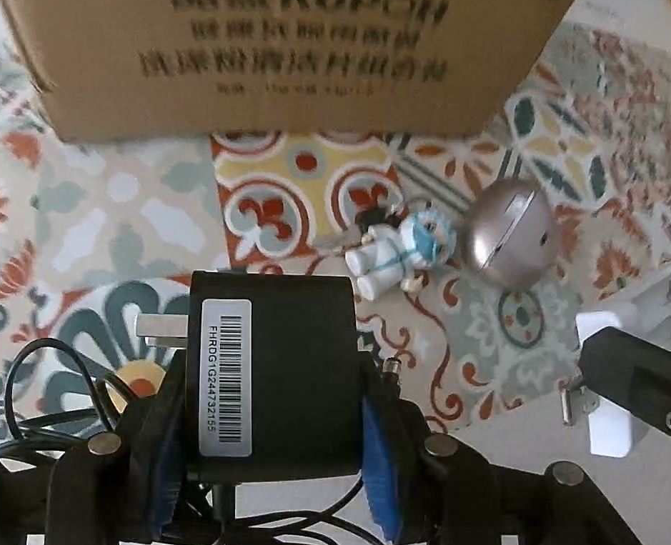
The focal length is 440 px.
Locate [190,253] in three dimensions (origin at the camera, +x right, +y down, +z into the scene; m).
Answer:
(-0.064, -0.008, 0.187)

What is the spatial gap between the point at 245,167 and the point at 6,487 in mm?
177

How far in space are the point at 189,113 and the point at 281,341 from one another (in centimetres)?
13.1

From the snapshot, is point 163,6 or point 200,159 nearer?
point 163,6

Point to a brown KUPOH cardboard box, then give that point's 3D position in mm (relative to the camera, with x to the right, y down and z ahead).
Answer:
(284, 3), at (-15, -95, 134)

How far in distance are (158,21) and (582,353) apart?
0.180 metres

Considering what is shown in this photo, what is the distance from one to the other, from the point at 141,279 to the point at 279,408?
0.111m

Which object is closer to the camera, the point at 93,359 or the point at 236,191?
the point at 93,359

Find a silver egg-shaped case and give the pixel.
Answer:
(509,238)

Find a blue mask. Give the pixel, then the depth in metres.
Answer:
(422,244), 0.184 metres

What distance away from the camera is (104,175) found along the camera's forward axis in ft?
0.624

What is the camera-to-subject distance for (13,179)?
0.178 metres

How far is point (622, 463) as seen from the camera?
19.8 cm

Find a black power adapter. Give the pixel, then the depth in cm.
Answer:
(274,367), 10.3 cm

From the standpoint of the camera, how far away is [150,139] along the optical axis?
0.662ft

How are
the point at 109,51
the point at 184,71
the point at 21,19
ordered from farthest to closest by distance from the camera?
the point at 184,71
the point at 109,51
the point at 21,19

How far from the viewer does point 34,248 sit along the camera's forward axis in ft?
0.558

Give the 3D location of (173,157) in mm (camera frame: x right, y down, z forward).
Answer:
(-79, -57, 201)

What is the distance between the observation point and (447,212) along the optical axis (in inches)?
8.79

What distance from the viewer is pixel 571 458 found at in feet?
0.632

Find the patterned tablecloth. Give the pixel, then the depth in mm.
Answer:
(106, 224), 182 mm

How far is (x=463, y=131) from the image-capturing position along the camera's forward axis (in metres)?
0.233
